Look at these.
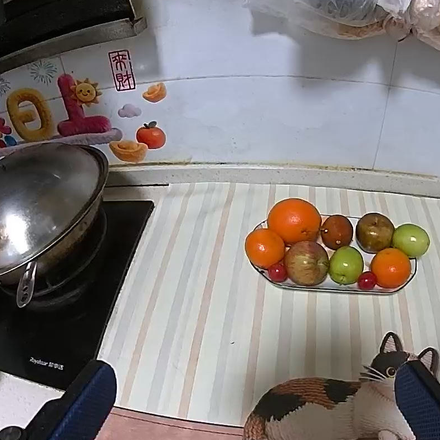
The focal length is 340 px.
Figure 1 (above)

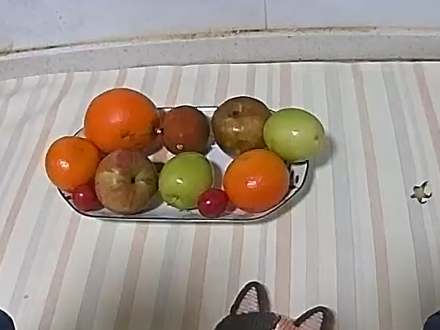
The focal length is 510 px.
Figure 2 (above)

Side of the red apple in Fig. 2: left.
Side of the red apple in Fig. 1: right.
